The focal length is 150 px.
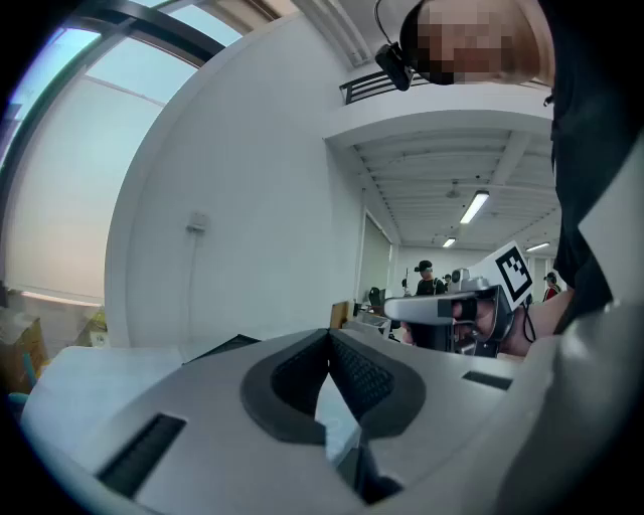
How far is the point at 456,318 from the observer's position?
0.13m

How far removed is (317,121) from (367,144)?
2.598 feet

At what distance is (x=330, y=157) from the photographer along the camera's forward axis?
5.056 ft

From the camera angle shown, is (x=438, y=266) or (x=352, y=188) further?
(x=438, y=266)

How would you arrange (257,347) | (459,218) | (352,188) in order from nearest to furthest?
(257,347), (352,188), (459,218)

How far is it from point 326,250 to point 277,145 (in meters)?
1.04

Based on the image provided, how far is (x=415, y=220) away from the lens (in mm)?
3703

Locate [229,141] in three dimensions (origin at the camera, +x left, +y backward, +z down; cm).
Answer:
(52.1, -64.8, -63.6)

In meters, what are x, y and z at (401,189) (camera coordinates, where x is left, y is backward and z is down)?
(-1.480, -2.553, -1.242)

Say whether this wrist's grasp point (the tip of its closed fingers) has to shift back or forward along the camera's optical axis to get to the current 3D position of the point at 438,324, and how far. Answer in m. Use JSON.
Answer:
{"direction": "forward", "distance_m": 0.022}

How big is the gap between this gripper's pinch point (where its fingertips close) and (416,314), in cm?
9.5

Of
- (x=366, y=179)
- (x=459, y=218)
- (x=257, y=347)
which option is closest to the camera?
(x=257, y=347)

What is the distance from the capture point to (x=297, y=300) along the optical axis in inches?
47.52

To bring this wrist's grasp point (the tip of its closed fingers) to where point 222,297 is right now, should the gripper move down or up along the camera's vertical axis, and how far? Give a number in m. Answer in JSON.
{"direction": "down", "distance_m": 0.169}

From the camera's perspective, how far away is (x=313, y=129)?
49.32 inches

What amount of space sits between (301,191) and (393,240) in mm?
4445

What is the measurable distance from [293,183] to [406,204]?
290.7 centimetres

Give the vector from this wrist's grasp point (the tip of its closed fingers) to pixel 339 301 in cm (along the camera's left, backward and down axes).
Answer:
(-19.6, -175.8, 53.1)

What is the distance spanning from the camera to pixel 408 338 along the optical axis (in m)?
0.17

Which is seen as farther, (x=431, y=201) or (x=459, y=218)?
(x=459, y=218)

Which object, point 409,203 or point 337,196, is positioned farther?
point 409,203

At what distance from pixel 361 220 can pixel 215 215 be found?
2.13m

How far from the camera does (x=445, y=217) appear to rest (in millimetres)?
3116

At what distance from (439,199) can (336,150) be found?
2346 millimetres

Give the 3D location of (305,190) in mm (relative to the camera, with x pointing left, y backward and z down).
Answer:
(153, -1225, -550)

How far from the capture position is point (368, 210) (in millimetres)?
2913

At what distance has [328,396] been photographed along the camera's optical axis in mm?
393
